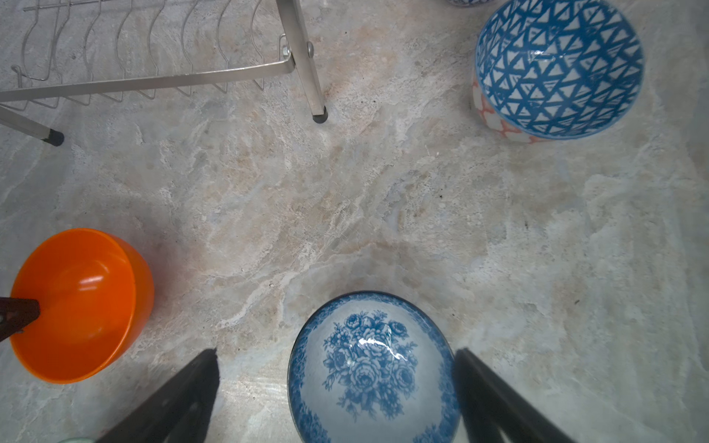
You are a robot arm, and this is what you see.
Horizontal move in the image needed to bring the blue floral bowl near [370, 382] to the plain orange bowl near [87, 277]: left.
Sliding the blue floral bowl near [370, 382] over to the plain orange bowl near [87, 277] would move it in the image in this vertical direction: up.
